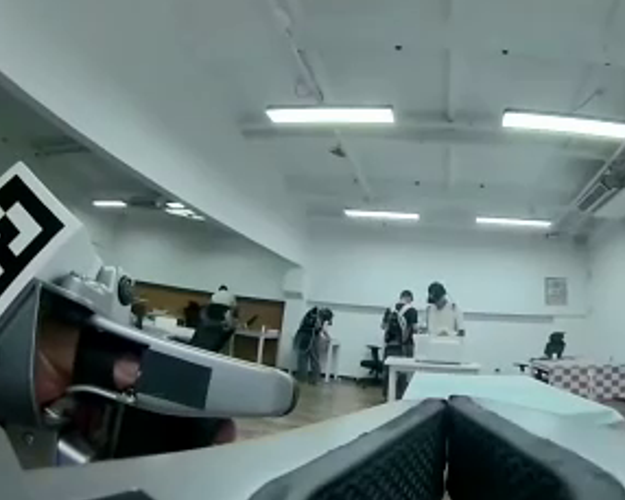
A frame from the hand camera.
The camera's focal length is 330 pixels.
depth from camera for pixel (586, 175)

Around 3.20m

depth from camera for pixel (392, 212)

Around 5.45m

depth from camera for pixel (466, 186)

Around 4.37m

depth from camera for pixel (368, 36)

Around 2.75m

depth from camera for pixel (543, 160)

Around 3.28m

